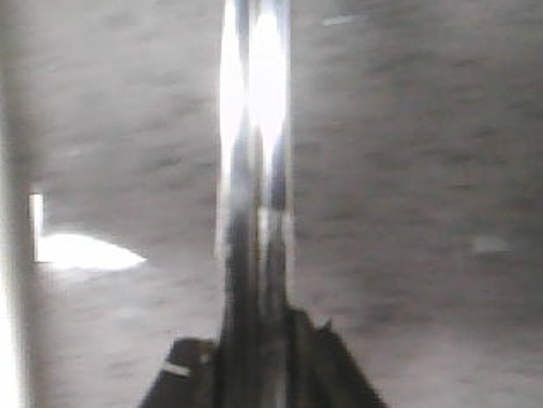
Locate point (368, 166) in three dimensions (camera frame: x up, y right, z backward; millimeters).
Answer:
(8, 19, -168)

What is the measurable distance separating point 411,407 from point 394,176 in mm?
49

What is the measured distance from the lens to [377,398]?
9.6 centimetres

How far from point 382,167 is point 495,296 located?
0.116 ft

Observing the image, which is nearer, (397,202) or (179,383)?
(179,383)

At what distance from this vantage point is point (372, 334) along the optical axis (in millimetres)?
176

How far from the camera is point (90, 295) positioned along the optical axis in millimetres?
173

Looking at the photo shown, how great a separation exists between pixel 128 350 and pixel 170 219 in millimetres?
29

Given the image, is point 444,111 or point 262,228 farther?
point 444,111

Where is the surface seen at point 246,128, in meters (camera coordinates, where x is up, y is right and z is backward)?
(0.010, -0.003, -0.114)

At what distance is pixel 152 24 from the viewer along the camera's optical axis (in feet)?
0.531

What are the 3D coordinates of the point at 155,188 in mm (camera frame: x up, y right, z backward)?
(3, -23, -168)

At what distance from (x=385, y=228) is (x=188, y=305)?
0.142ft

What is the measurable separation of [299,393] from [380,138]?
7.6cm

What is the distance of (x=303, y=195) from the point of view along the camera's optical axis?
16.9 cm

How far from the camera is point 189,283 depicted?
0.567 ft

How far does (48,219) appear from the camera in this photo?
169 mm

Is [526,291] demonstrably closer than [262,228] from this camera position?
No

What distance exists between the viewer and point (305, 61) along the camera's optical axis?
164mm

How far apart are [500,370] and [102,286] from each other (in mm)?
83

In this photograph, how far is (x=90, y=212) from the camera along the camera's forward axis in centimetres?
16.9
